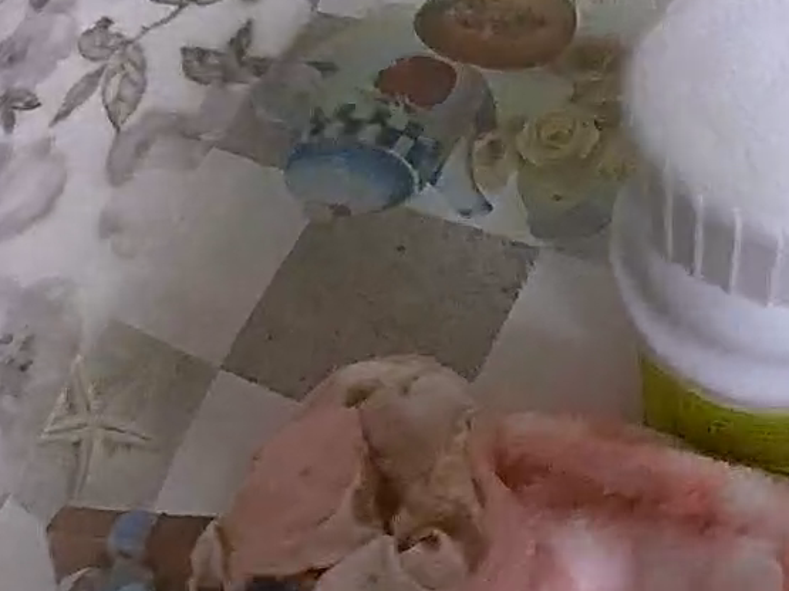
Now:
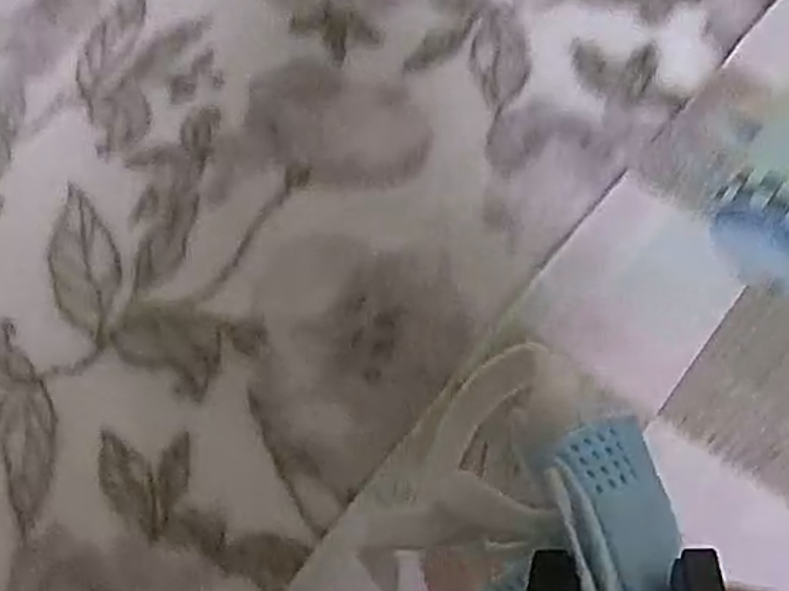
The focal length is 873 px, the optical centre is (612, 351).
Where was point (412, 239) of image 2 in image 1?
[47, 267]
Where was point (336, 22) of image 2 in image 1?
[10, 101]
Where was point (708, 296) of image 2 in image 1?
[276, 239]
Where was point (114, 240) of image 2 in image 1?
out of view
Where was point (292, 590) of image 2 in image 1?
out of view
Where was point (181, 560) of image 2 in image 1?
out of view
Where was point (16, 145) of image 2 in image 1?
out of view
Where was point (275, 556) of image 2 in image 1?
out of view
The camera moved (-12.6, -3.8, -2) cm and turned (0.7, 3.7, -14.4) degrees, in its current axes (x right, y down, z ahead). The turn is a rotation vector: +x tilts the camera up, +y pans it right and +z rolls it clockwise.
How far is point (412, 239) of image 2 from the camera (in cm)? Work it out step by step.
Same point in image 1: (47, 267)
Lens distortion: too large to triangulate
Estimated depth ≈ 24.5 cm
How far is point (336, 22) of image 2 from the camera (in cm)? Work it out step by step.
Same point in image 1: (10, 101)
Lens distortion: too large to triangulate
Estimated depth ≈ 28.0 cm
